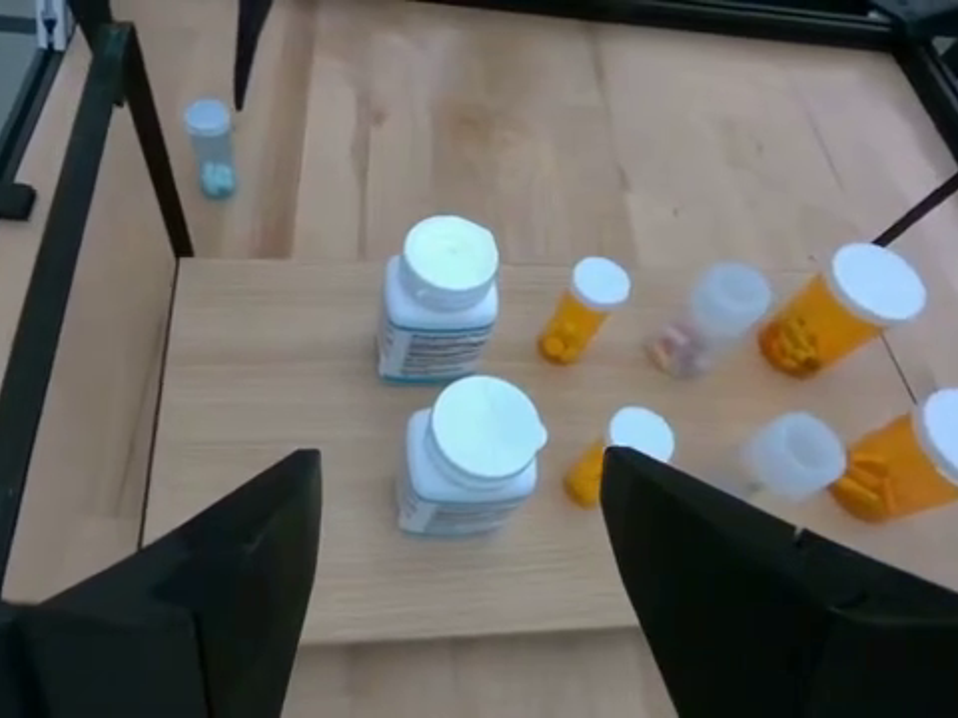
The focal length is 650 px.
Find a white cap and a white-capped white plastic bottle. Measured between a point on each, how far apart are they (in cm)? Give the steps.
White cap: pixel (871, 278), depth: about 30.5 cm
White-capped white plastic bottle: pixel (729, 300), depth: about 29.6 cm
Gap across the image: about 7.4 cm
Depth gap = 30.5 - 29.6 = 0.9 cm
Straight-line distance = sqrt(gap across the image^2 + depth gap^2) = sqrt(7.4^2 + 0.9^2) = 7.5 cm
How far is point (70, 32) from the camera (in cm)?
49.4
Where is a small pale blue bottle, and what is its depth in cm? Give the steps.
Location: (206, 118)
Edges: (205, 98), (213, 198)
Apparent size = sqrt((213 - 205)^2 + (198 - 98)^2) = 100 px
Physical size: about 6.4 cm
Distance from the camera = focal length * physical size / apparent size = 650 * 6.4 / 100 = 41.6 cm
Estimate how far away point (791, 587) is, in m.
0.062
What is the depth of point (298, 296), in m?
0.342
